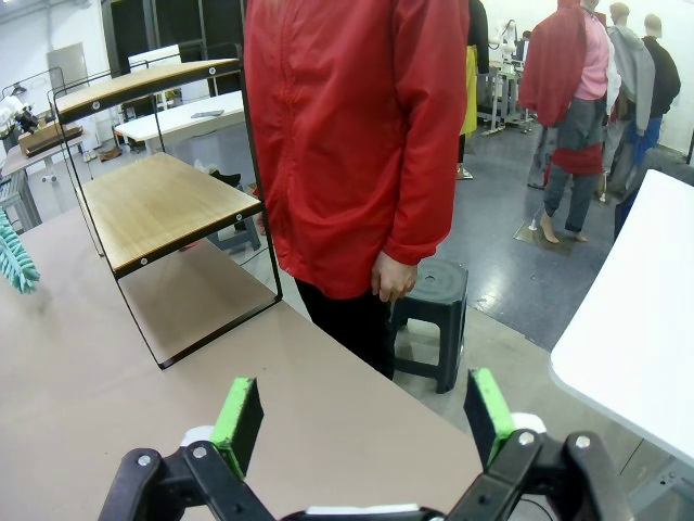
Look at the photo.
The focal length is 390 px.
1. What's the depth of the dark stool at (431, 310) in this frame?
124 cm from the camera.
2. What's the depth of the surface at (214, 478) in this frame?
8 cm from the camera.
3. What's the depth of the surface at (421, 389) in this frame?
144 cm from the camera.
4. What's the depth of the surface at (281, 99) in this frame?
61 cm from the camera.
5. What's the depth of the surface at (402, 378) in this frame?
149 cm from the camera.
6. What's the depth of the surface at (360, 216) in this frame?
62 cm from the camera.
